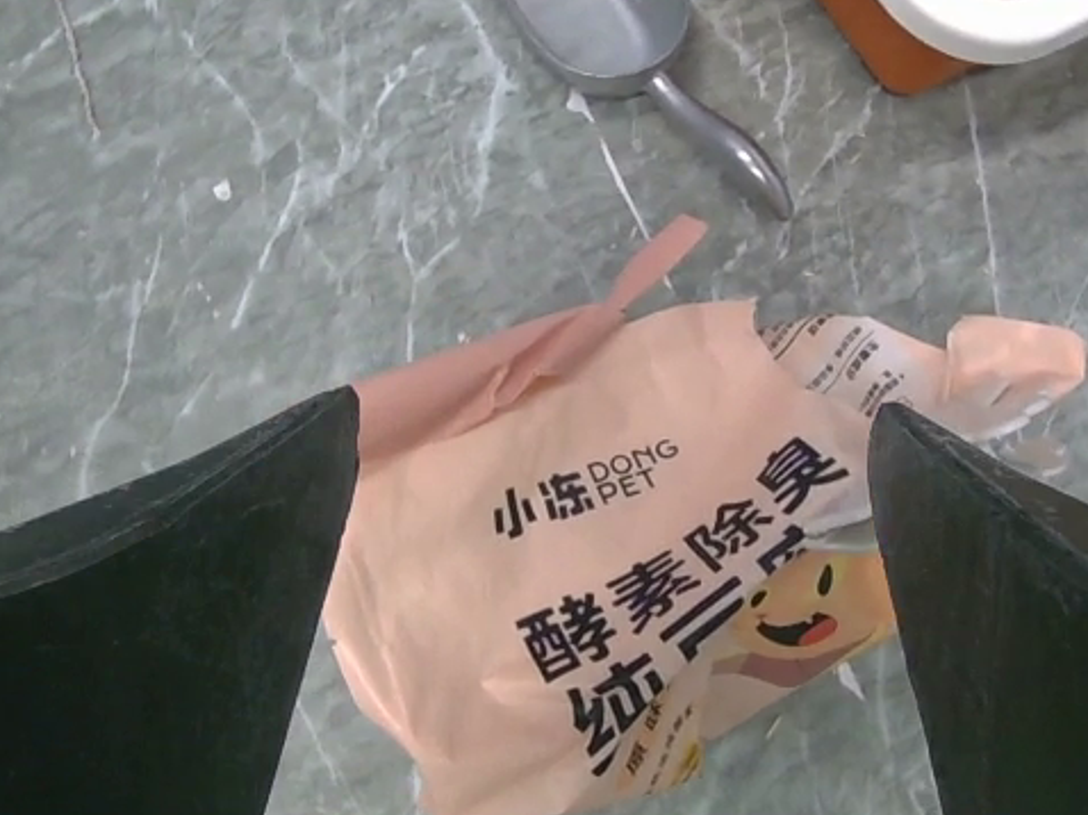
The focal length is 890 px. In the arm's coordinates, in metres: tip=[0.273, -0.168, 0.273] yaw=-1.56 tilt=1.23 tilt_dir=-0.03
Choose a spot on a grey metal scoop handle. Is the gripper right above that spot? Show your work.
Grey metal scoop handle: at (738, 155)
Where the gripper would land: (577, 502)
Error right in the image ≈ 0.071 m
Error up in the image ≈ 0.170 m
Image right, in the arm's axes = (cos(yaw), sin(yaw)) = (cos(-1.56), sin(-1.56)) = (0.011, -1.000)
Image up, in the arm's axes = (-sin(yaw), cos(yaw)) = (1.000, 0.011)
Move = error right × image right + error up × image up = 0.071 × (0.011, -1.000) + 0.170 × (1.000, 0.011) = (0.171, -0.069) m
Goal = tip + move = (0.273, -0.168) + (0.171, -0.069) = (0.444, -0.237) m
Length of the move = √(0.171² + (-0.069)²) = 0.184 m
Lined up (within 0.02 m)? 0.184 ≥ 0.02, so no
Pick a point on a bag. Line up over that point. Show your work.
Bag: at (577, 565)
Where the gripper would land: (577, 502)
Error right in the image ≈ 0.001 m
Error up in the image ≈ -0.017 m
Image right, in the arm's axes = (cos(yaw), sin(yaw)) = (cos(-1.56), sin(-1.56)) = (0.011, -1.000)
Image up, in the arm's axes = (-sin(yaw), cos(yaw)) = (1.000, 0.011)
Move = error right × image right + error up × image up = 0.001 × (0.011, -1.000) + (-0.017) × (1.000, 0.011) = (-0.017, -0.001) m
Goal = tip + move = (0.273, -0.168) + (-0.017, -0.001) = (0.256, -0.169) m
Length of the move = √((-0.017)² + (-0.001)²) = 0.017 m
Lined up to begin with (within 0.02 m)? 0.017 < 0.02, so yes
